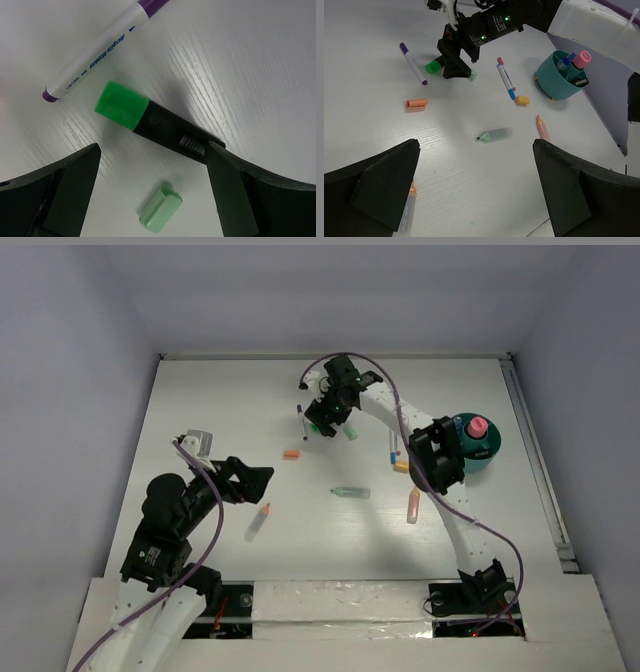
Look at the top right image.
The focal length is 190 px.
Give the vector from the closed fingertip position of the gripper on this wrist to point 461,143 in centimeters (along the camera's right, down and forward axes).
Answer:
(-4.2, 3.1, 27.2)

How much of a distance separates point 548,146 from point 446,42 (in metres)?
0.309

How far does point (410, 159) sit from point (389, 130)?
0.862 feet

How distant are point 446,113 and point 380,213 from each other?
0.349 metres

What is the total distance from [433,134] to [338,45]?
268mm

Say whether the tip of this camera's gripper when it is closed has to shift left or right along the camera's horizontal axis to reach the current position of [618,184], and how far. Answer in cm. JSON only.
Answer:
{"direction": "right", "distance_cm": 4.7}

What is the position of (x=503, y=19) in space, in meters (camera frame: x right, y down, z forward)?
(0.036, -0.176, 0.332)

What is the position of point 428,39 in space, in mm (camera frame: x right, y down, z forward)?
(-146, -218, 513)

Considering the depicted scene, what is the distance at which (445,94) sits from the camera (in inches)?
18.07

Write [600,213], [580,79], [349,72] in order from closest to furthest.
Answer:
1. [600,213]
2. [349,72]
3. [580,79]

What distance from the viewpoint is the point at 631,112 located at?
1.082 feet

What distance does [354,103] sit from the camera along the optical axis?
35.7cm

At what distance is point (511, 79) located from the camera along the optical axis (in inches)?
23.33

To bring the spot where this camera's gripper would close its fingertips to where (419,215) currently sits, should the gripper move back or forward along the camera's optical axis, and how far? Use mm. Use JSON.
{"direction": "forward", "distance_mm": 175}

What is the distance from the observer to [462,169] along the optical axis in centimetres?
39.7

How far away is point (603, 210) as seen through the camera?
0.064 metres

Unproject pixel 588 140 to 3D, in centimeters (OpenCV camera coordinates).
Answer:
(35.2, 6.2, 64.0)

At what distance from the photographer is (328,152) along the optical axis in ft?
1.003

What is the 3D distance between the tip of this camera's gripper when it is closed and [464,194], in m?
0.261

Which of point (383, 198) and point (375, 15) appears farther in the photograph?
point (375, 15)

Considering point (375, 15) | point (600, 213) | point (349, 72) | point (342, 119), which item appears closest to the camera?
point (600, 213)

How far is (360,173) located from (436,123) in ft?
1.107

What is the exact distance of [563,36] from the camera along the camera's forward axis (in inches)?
12.03

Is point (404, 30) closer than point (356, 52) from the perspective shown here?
No

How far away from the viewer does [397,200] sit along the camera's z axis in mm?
113

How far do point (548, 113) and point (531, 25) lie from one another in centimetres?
33.4

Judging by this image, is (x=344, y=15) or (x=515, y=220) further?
(x=344, y=15)
